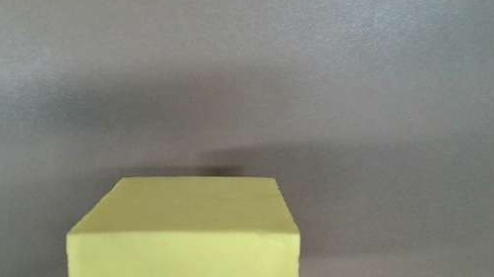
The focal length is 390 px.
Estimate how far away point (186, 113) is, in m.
0.197
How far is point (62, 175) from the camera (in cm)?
20.7
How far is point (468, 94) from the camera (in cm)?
18.7
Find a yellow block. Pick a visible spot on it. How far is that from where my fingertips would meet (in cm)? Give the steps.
Where the fingertips would meet: at (197, 275), depth ≈ 16.4 cm
Yellow block: at (184, 263), depth ≈ 10.2 cm
Ahead = object depth − fingertip depth = 10.2 − 16.4 = -6.2 cm
Right of the fingertips ≈ 0.1 cm
Down from the fingertips ≈ -2.6 cm
Total distance = √(ahead² + right² + down²) = √((-6.2)² + 0.1² + (-2.6)²) = 6.7 cm
